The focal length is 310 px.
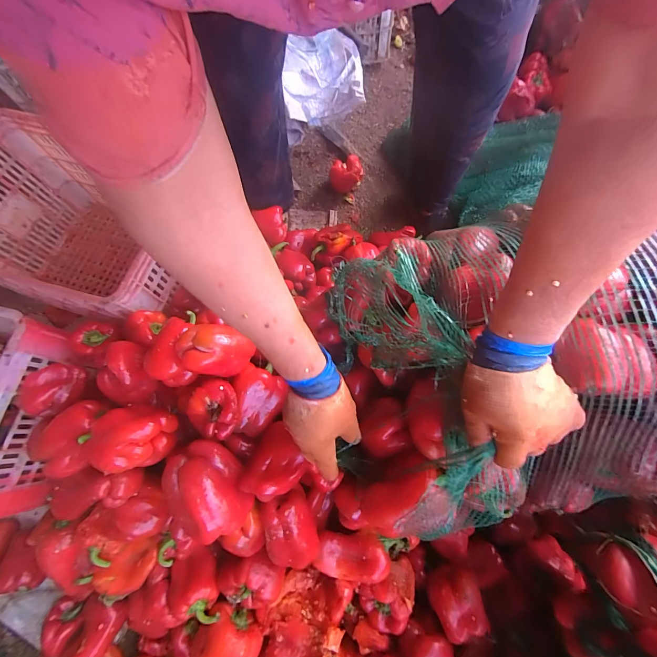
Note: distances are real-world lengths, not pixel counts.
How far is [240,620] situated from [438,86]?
100.3 cm

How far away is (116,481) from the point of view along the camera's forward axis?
445 mm

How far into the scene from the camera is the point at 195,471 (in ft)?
1.318

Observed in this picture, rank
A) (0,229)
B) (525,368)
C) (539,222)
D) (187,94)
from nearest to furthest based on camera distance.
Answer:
1. (187,94)
2. (539,222)
3. (525,368)
4. (0,229)

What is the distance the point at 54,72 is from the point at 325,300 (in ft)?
1.290

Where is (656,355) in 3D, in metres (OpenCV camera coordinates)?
(0.304, 0.025, 0.286)

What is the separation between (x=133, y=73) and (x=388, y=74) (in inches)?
48.54

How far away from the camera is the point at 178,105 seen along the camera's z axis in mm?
179

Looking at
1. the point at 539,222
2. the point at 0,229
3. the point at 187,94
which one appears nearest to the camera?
the point at 187,94

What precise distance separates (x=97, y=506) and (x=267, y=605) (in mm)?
328

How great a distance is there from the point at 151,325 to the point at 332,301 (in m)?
0.352

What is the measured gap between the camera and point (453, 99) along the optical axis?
56.6 centimetres

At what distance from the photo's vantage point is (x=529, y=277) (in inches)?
10.18

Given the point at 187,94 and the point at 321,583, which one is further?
the point at 321,583

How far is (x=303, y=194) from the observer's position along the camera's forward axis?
0.931 m

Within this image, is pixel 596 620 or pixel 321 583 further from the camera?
pixel 321 583

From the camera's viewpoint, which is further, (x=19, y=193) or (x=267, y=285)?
(x=19, y=193)

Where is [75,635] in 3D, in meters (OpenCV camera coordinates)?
(-0.452, 0.548, 0.552)

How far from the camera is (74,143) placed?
180mm

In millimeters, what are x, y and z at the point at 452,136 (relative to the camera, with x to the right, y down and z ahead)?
(248, -385, 619)

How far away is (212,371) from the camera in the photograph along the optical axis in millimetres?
448

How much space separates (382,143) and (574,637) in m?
1.141

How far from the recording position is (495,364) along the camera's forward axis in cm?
29.8
